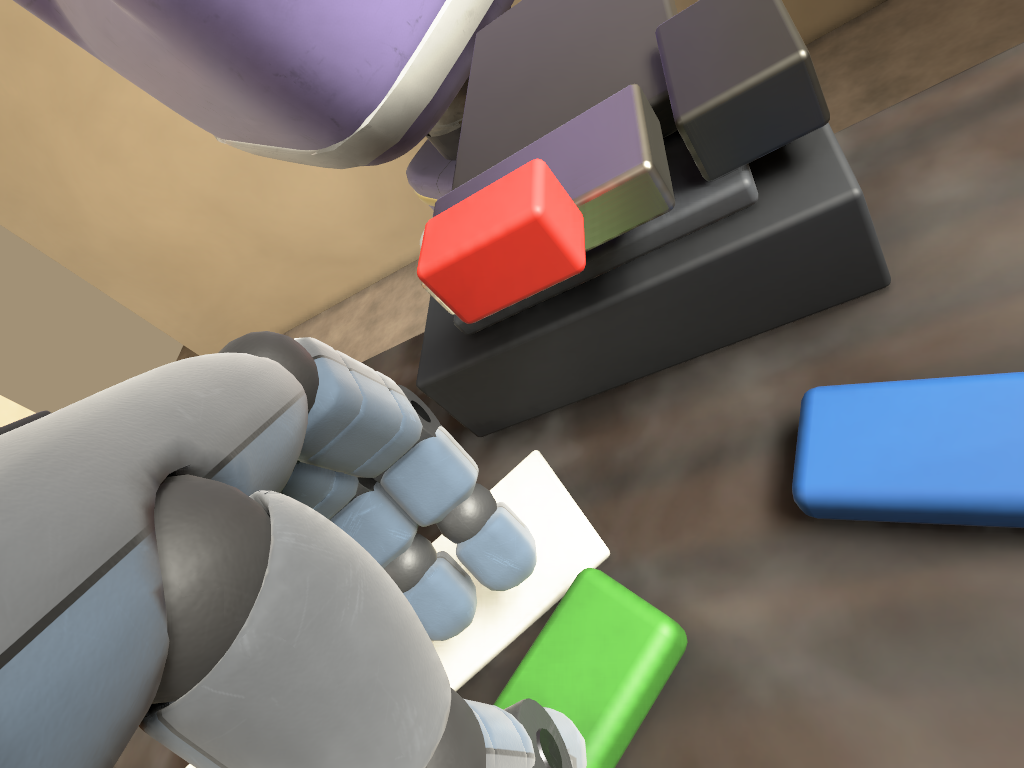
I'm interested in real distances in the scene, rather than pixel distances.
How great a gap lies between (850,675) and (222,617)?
0.382ft

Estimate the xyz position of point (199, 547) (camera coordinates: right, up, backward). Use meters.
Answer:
(-0.030, -0.016, -0.065)

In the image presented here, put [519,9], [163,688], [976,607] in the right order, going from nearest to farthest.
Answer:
[163,688], [976,607], [519,9]

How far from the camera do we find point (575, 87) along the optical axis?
0.204m

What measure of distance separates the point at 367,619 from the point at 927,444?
113 millimetres

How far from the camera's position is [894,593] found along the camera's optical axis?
0.131 metres

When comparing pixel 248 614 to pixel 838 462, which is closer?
pixel 248 614

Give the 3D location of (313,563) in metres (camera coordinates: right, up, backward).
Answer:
(-0.021, -0.019, -0.071)

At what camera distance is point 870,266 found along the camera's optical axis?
16.3cm

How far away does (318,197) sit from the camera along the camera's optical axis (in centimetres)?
184.5

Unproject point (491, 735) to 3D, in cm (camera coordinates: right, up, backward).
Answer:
(-0.3, -5.0, -9.5)

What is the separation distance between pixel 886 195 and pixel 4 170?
2.261 meters

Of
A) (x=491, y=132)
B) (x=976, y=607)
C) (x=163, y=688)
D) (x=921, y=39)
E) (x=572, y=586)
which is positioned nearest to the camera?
(x=163, y=688)

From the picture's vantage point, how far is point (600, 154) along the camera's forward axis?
0.147 m

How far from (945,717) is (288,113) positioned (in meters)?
0.404

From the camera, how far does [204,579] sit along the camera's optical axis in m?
0.064

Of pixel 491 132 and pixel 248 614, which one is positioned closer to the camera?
pixel 248 614

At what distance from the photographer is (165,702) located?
71 millimetres

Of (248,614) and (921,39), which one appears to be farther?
(921,39)

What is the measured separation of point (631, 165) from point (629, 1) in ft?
0.362

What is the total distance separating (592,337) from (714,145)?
0.058 m

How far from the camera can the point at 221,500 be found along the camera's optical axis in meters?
0.070

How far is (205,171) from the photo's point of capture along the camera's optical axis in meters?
1.794
